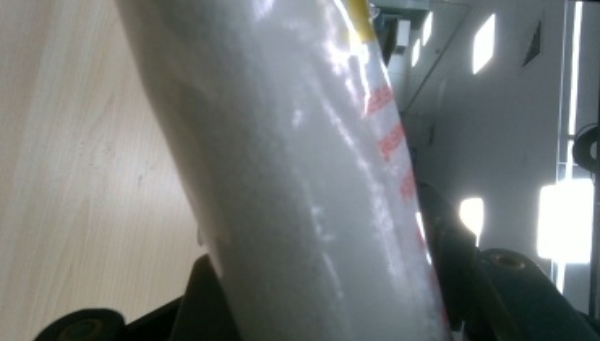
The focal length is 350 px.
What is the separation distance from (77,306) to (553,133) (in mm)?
2899

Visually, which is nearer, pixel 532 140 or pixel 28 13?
pixel 28 13

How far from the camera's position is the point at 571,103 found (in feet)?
7.547

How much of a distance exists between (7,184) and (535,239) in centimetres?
291.0

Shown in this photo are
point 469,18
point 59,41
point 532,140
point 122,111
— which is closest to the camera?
point 59,41

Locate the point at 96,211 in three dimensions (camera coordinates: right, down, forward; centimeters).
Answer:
(-16.2, 3.3, 28.3)

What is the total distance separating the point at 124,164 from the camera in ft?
1.022

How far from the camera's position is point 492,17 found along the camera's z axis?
3.114 metres

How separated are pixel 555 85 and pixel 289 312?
10.027ft

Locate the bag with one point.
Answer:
(308, 187)

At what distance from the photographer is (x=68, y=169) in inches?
9.74

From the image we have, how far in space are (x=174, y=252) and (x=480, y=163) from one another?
3109 mm

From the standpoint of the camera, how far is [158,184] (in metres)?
0.374

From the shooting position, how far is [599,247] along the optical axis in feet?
6.275

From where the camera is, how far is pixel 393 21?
12.076 ft

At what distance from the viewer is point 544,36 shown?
2.597 m

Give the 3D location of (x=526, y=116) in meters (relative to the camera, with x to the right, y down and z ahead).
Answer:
(1.732, -0.416, 2.642)

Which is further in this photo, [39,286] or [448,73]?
[448,73]
